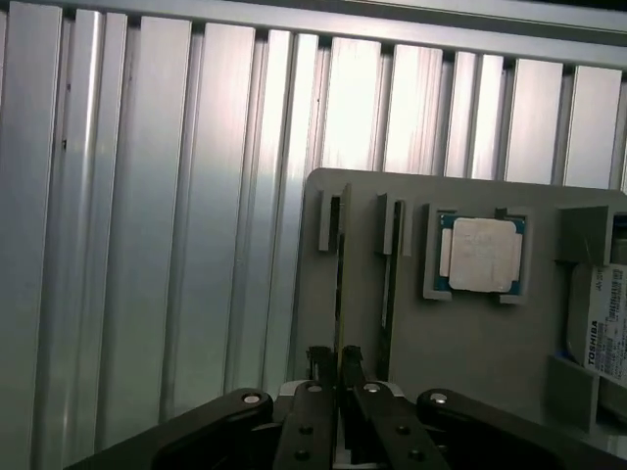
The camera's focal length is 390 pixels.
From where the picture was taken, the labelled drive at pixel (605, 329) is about 0.207 metres away.
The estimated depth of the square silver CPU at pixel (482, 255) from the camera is 0.227 metres.
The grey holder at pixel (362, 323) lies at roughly 0.239 metres from the camera.
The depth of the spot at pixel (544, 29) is 0.247 metres.
